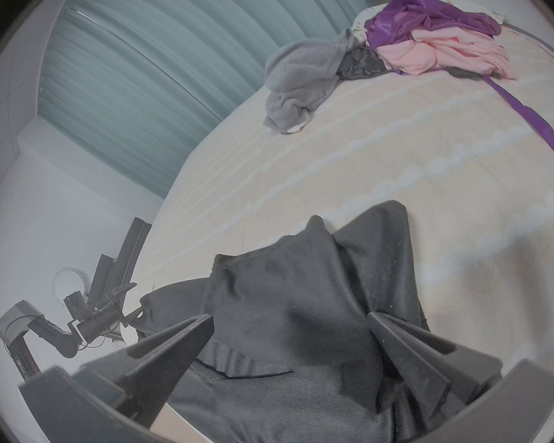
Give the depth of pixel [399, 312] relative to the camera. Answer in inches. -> approximately 3.0 inches
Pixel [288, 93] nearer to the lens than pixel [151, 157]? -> yes
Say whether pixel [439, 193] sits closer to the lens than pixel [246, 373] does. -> yes
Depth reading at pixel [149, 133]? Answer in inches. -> approximately 57.1 inches
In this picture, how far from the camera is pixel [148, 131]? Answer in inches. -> approximately 55.8 inches
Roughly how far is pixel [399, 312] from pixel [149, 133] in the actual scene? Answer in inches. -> approximately 87.5 inches
